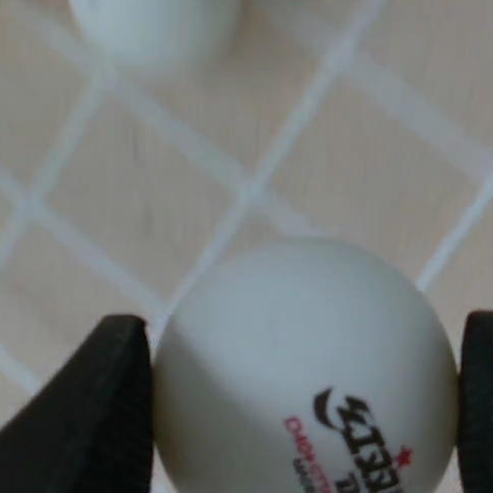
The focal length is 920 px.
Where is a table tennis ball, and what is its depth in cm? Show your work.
Position in the image: (304, 364)
Edges: (154, 366), (453, 366)
Size in the image = 453 - 154 = 299 px
Actual size ~ 3.6 cm
Distance from the camera = focal length * actual size / size in the image = 920 * 3.6 / 299 = 11.1 cm
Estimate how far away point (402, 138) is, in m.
0.224
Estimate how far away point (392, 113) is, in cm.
22.3
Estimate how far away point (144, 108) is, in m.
0.237
